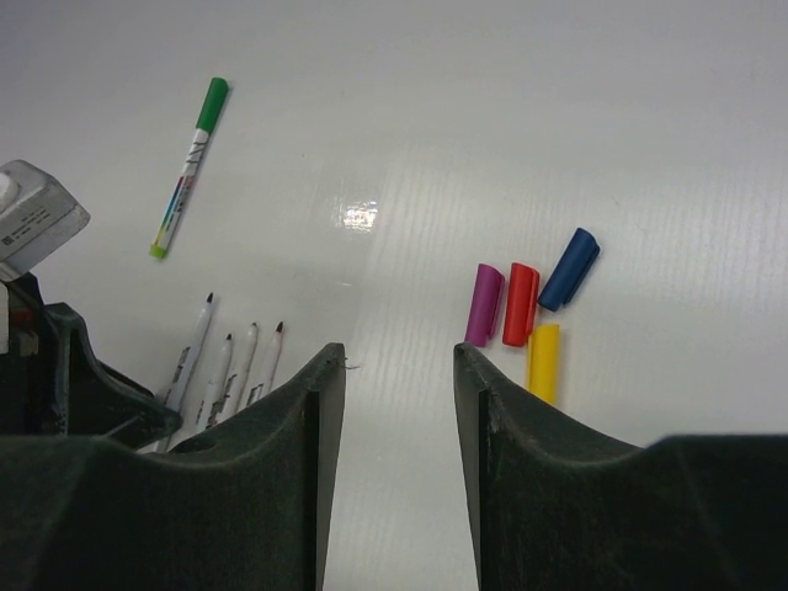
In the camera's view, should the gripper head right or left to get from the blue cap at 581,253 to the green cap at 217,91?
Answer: left
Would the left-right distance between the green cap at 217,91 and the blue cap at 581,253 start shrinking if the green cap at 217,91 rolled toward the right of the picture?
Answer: yes
